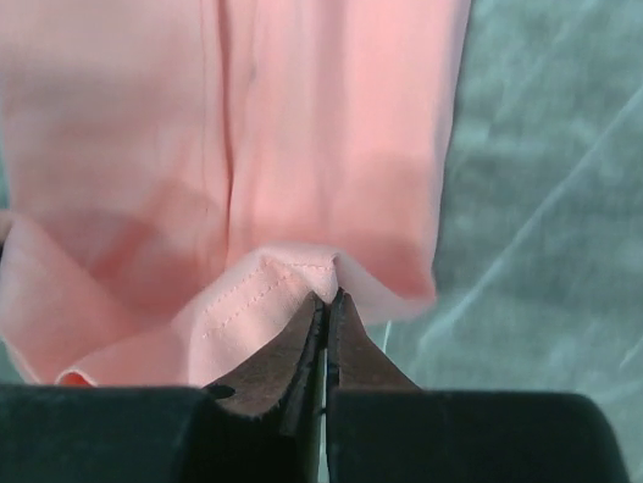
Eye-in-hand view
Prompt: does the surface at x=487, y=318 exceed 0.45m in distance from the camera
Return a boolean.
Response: false

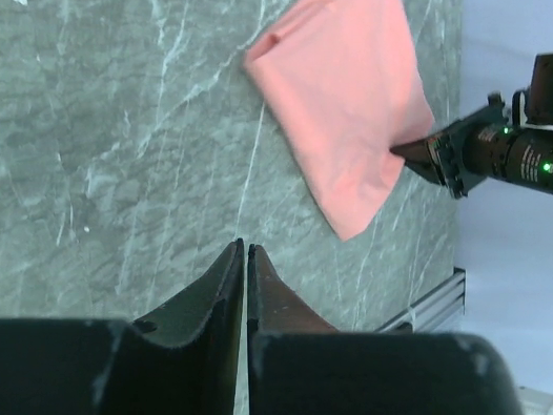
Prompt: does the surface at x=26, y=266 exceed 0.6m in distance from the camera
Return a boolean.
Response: false

